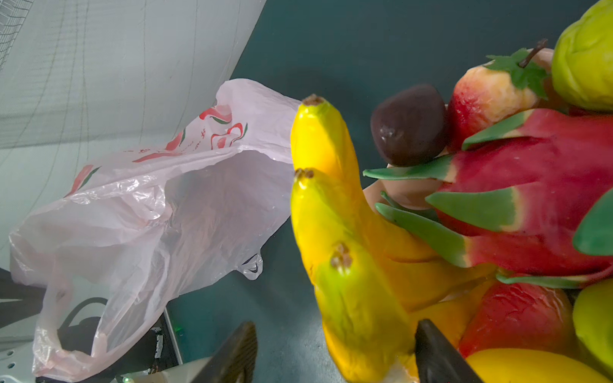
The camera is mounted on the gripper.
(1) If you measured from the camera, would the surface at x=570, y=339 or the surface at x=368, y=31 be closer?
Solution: the surface at x=570, y=339
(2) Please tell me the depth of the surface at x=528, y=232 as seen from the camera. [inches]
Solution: Depth: 4.7 inches.
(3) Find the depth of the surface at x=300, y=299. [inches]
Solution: Somewhere near 13.2 inches.
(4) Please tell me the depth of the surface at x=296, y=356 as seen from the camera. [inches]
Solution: 12.4 inches from the camera.
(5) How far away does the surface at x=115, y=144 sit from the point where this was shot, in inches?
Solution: Depth: 25.6 inches.
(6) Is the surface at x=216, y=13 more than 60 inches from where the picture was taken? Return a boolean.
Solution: False
